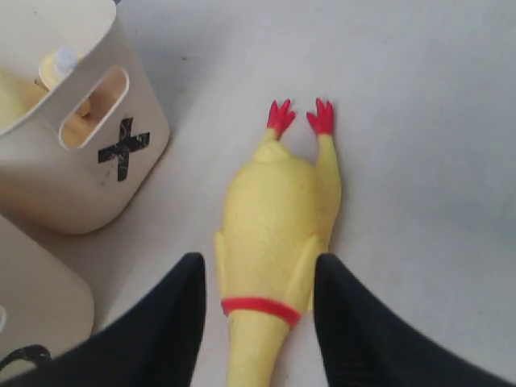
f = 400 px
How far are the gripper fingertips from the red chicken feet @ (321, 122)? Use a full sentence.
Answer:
Measured at the fingertips, my distance to the red chicken feet @ (321, 122) is 277 mm.
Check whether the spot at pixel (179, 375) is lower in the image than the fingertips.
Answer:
Yes.
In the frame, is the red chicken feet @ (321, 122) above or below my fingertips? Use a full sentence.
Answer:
In the frame, the red chicken feet @ (321, 122) is above the fingertips.
